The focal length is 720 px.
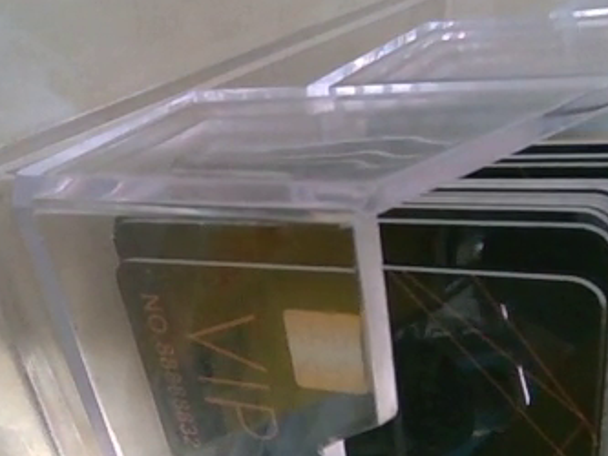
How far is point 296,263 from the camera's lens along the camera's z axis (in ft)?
0.23

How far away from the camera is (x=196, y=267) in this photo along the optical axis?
0.08m

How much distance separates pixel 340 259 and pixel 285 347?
0.52 inches

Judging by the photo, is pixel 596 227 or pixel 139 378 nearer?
pixel 596 227

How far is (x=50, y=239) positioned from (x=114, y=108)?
0.062 ft

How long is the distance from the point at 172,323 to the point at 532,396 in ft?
0.14

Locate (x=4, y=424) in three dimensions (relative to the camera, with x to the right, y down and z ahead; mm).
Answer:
(-39, 26, 88)

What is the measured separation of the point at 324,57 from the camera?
0.12 meters

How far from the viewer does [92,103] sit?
8.9 cm

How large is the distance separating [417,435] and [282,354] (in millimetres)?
17

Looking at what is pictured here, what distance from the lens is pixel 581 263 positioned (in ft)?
0.23

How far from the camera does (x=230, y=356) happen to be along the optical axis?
81mm

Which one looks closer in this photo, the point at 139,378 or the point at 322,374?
the point at 322,374

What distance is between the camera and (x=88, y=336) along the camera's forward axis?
9.2cm

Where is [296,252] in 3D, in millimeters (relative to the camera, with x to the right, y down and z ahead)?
(-1, 2, 71)

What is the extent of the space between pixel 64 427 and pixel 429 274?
5.6cm

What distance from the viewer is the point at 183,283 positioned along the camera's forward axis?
82 mm

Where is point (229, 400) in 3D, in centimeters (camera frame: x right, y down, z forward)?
(-0.9, 2.1, 8.4)

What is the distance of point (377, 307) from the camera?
0.07 meters

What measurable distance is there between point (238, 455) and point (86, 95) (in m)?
0.05

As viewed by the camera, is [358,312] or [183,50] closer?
[358,312]
